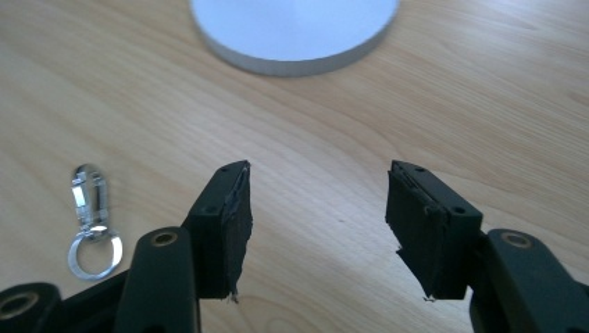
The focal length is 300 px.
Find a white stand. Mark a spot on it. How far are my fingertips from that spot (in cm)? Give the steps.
Where the fingertips would meet: pixel (317, 189), depth ≈ 11.2 cm
White stand: pixel (278, 38), depth ≈ 22.0 cm
Ahead = object depth − fingertip depth = 22.0 − 11.2 = 10.8 cm
Right of the fingertips ≈ -2.0 cm
Down from the fingertips ≈ -10.3 cm
Straight-line distance = √(ahead² + right² + down²) = √(10.8² + (-2.0)² + (-10.3)²) = 15.1 cm
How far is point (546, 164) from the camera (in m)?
0.19
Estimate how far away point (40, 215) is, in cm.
18.2
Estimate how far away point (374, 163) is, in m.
0.19
